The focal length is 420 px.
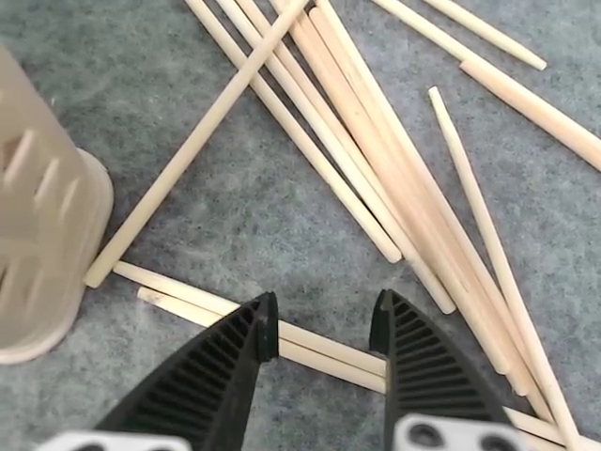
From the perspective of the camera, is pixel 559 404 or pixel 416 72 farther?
pixel 416 72

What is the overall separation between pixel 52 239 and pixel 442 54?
0.574 ft

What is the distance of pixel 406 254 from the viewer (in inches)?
6.48

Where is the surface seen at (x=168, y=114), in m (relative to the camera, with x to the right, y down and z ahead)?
(-0.055, -0.043, 0.165)

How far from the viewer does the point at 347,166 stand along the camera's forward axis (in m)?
0.168

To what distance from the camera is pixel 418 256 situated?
0.164 metres

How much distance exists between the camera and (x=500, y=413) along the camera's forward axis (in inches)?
3.15

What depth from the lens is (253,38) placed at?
174mm

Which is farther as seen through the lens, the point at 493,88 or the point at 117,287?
the point at 493,88

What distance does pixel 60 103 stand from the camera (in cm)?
15.8

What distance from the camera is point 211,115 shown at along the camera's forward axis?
16.1 cm

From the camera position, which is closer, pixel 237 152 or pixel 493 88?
pixel 237 152

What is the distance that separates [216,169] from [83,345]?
0.076 metres

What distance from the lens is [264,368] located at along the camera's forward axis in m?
0.149

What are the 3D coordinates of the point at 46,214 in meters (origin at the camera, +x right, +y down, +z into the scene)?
(-0.070, -0.003, 0.113)

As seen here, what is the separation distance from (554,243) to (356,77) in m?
0.111

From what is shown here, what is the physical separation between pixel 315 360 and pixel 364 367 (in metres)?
0.018

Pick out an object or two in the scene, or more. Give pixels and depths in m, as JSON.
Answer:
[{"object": "wooden chopsticks", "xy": [366, 160], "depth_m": 0.170}]
